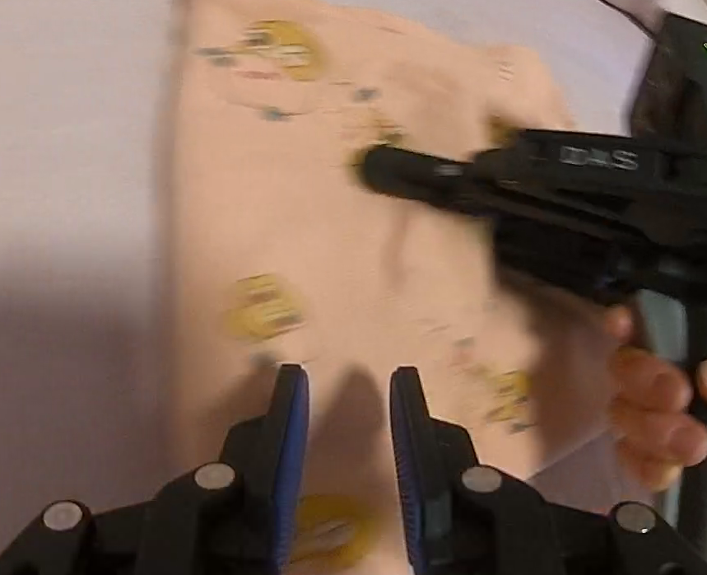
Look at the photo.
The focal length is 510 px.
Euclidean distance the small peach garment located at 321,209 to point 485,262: 0.067 metres
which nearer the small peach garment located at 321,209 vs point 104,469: Point 104,469
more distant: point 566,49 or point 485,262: Point 566,49
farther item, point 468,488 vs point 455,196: Point 455,196
